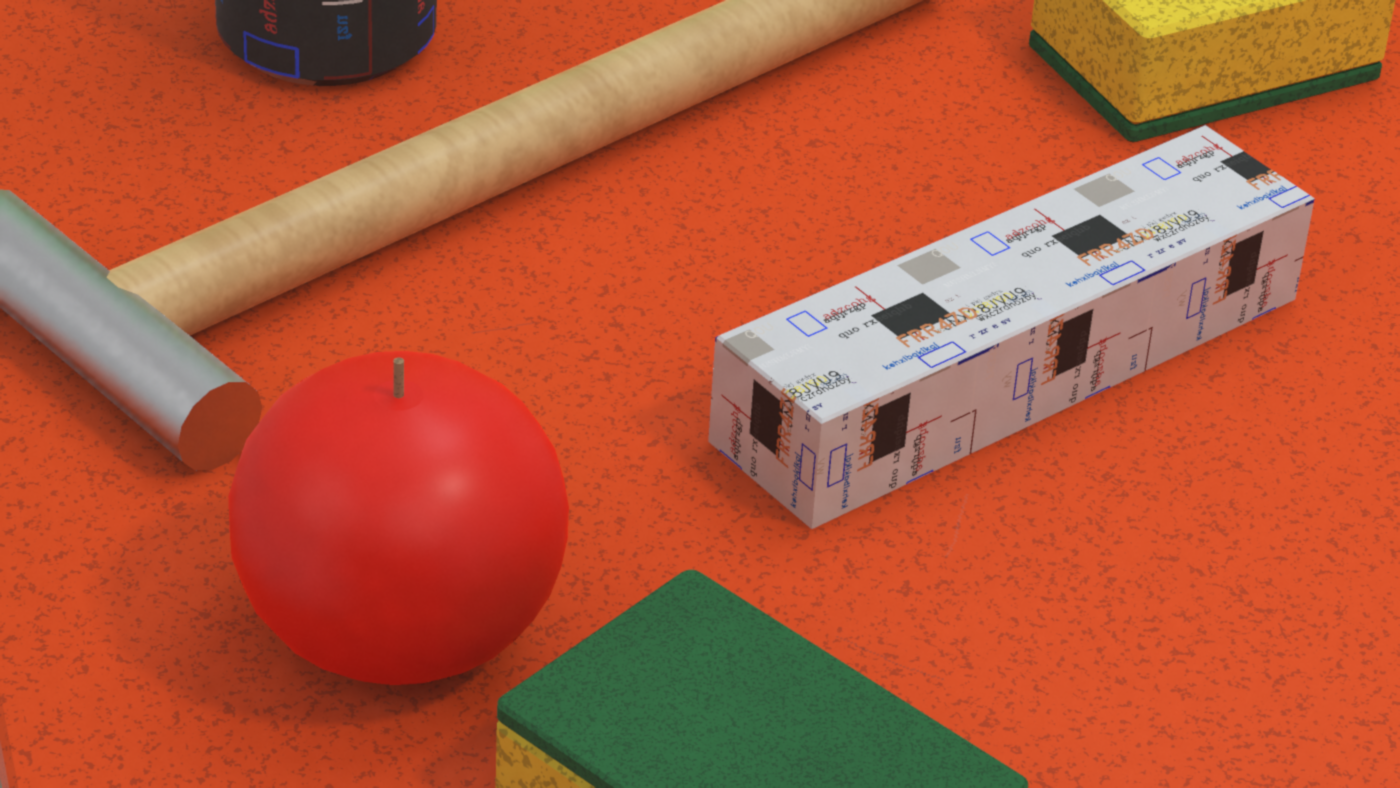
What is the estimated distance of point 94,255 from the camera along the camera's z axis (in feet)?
3.289

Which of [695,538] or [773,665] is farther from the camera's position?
[695,538]

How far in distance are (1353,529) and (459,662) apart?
24.8cm

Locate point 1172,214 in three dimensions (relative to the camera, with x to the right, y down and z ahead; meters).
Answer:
(0.130, -0.050, 0.981)

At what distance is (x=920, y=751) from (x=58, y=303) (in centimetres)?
27.8

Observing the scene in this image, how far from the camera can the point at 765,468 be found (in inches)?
36.65

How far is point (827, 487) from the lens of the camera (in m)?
0.918

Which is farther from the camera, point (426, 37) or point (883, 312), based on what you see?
point (426, 37)

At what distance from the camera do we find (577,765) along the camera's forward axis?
0.810 m

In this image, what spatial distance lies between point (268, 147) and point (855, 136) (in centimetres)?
17.5

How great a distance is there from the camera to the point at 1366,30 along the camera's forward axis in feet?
3.582

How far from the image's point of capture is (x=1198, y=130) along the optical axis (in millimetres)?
1015

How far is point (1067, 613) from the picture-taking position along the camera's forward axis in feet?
2.964

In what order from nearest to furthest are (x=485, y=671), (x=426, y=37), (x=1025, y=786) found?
(x=1025, y=786), (x=485, y=671), (x=426, y=37)

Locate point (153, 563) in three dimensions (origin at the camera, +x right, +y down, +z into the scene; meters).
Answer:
(-0.139, 0.043, 0.901)

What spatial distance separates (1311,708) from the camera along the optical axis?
2.888 feet

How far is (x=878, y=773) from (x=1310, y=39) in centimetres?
36.5
